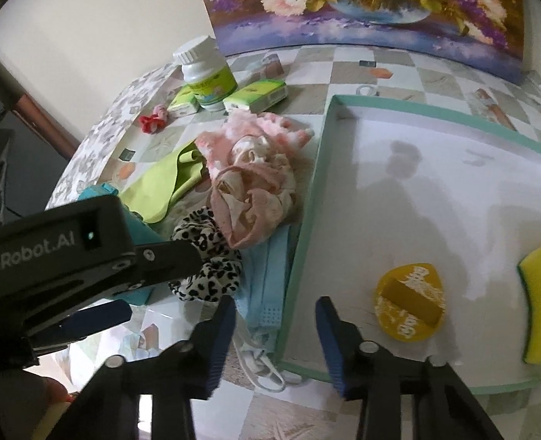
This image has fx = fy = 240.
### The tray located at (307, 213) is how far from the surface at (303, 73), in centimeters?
~24.5 cm

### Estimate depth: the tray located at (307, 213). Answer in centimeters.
~15.7 cm

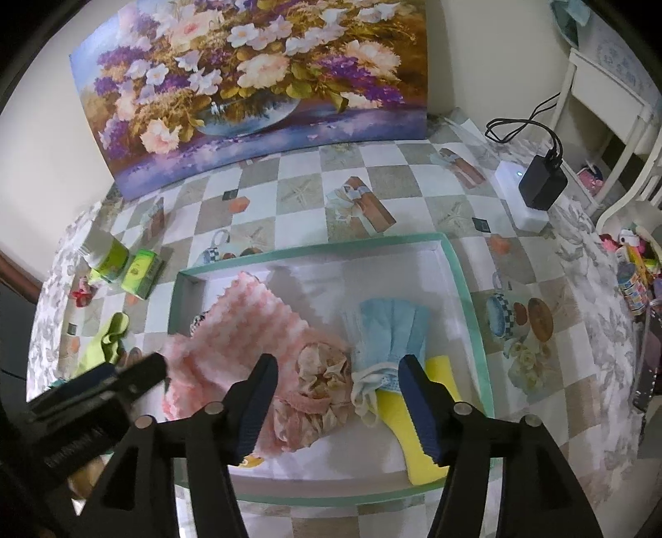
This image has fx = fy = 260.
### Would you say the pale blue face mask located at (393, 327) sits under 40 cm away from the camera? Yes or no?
Yes

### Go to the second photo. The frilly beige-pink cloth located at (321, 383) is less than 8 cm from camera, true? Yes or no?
No

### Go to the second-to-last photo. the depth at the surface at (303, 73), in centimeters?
~29.0 cm

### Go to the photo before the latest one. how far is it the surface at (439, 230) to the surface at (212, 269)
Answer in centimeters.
~16.6 cm

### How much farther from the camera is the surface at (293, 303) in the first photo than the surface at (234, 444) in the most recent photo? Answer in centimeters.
8.5 cm

